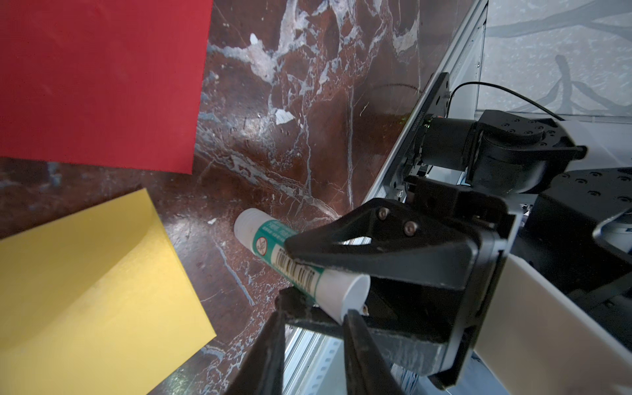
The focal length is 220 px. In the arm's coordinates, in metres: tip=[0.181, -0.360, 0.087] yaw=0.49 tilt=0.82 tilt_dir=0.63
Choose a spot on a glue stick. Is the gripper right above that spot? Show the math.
Glue stick: at (265, 239)
Going straight down, the gripper lands at: (310, 317)
Error right in the image ≈ 0.008 m (measured in the arm's xy plane; from this camera angle, the point appears left of the landing spot)
Error up in the image ≈ 0.016 m
Image right, in the arm's axes = (cos(yaw), sin(yaw)) = (cos(0.49), sin(0.49)) = (0.882, 0.471)
Image up, in the arm's axes = (-sin(yaw), cos(yaw)) = (-0.471, 0.882)
Move = error right × image right + error up × image up = 0.008 × (0.882, 0.471) + 0.016 × (-0.471, 0.882) = (0.000, 0.018) m
Target = tip + move = (0.181, -0.360) + (0.000, 0.018) = (0.181, -0.342) m
Length of the move = √(0.000² + 0.018²) = 0.018 m
Lined up (within 0.02 m)? 0.018 < 0.02, so yes
